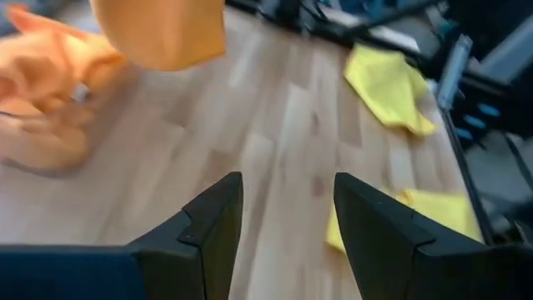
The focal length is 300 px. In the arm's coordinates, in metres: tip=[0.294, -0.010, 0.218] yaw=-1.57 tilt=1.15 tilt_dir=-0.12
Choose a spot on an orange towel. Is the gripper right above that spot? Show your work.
Orange towel: pixel (29, 71)
Where the gripper would land: below the picture
Gap right in the picture ≈ -0.221 m
Gap up in the picture ≈ 0.189 m
Picture right, in the arm's axes = (cos(yaw), sin(yaw)) = (cos(-1.57), sin(-1.57)) = (0.001, -1.000)
Picture up, in the arm's axes = (-sin(yaw), cos(yaw)) = (1.000, 0.001)
Move = gap right × picture right + gap up × picture up = -0.221 × (0.001, -1.000) + 0.189 × (1.000, 0.001) = (0.189, 0.221) m
New position = tip + move = (0.294, -0.010) + (0.189, 0.221) = (0.483, 0.211) m
Distance to move = √(0.189² + 0.221²) = 0.291 m
Lined up (within 0.02 m)? 0.291 ≥ 0.02, so no
